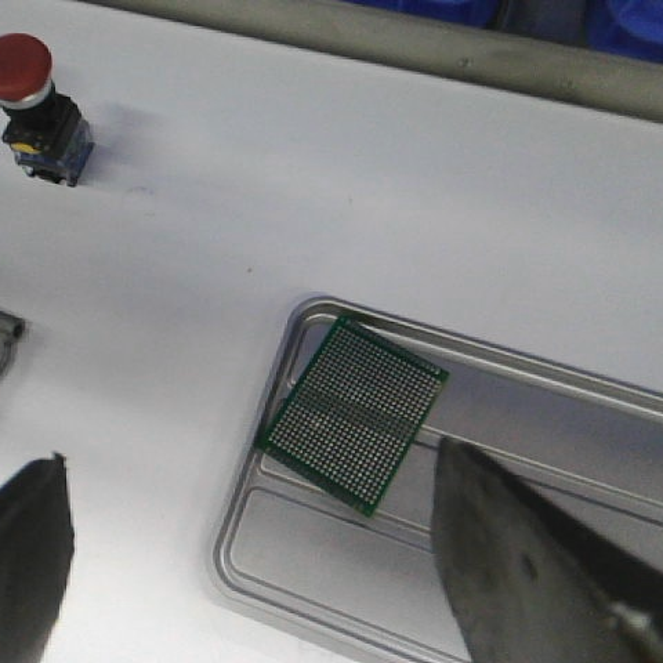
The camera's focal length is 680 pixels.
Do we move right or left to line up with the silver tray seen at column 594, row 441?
right
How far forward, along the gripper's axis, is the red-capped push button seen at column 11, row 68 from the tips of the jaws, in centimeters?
24.6
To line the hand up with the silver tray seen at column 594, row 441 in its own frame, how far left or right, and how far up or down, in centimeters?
right by 15.5, then down by 9.0
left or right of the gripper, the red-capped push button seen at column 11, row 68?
left
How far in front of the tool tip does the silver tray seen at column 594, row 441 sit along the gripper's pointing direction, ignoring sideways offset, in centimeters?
17.2
